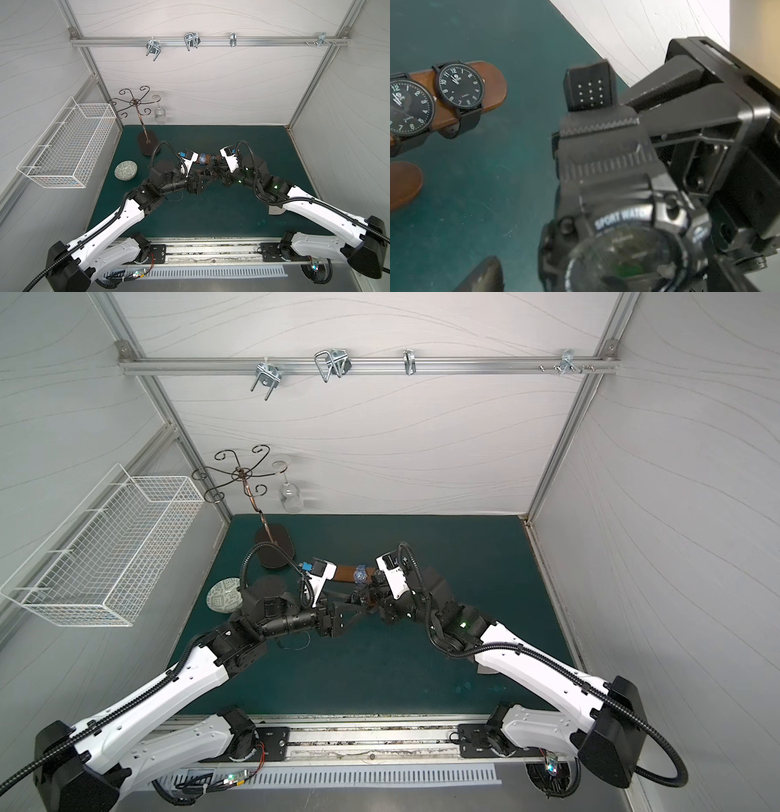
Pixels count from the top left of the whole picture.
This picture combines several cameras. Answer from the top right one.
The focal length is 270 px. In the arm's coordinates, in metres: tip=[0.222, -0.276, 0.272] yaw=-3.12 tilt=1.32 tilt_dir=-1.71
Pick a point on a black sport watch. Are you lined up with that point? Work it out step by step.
Black sport watch: pixel (621, 263)
Where the gripper would land if lowered vertically: (605, 272)
Error right in the image ≈ -0.007 m (as if seen from straight overhead; perspective puts the point's pixel right of the landing spot)
Error up in the image ≈ -0.004 m
Image right, in the arm's axes = (cos(yaw), sin(yaw)) = (cos(-3.12), sin(-3.12)) = (-1.000, -0.022)
Image up, in the arm's axes = (-sin(yaw), cos(yaw)) = (0.022, -1.000)
Move = error right · image right + error up · image up = -0.007 · (-1.000, -0.022) + (-0.004) · (0.022, -1.000) = (0.007, 0.004) m
Target = tip + move = (0.222, -0.276) + (0.007, 0.004) = (0.229, -0.272) m
Length of the move = √(0.007² + 0.004²) = 0.008 m
Lined up (within 0.02 m)? 0.008 < 0.02, so yes
